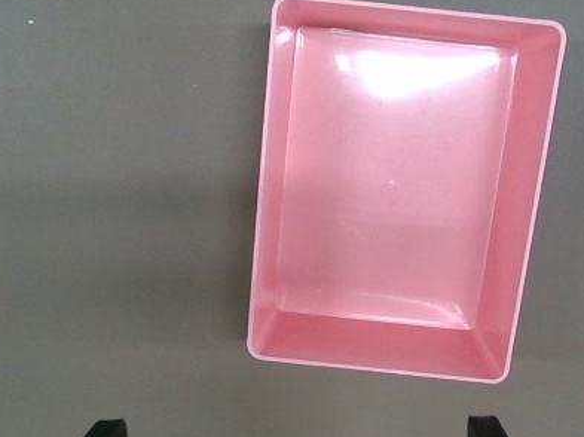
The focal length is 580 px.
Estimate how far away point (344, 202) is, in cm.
60.1
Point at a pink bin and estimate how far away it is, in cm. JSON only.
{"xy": [407, 115], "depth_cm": 57.9}
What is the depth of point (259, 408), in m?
0.655
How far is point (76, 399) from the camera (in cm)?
66.2
